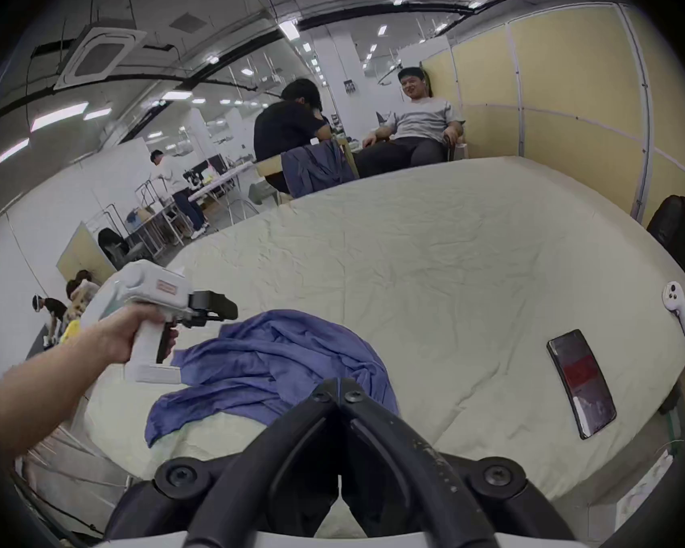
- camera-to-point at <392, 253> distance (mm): 518
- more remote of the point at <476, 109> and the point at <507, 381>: point at <476, 109>
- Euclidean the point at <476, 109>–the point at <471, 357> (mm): 2283
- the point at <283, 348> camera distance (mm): 363
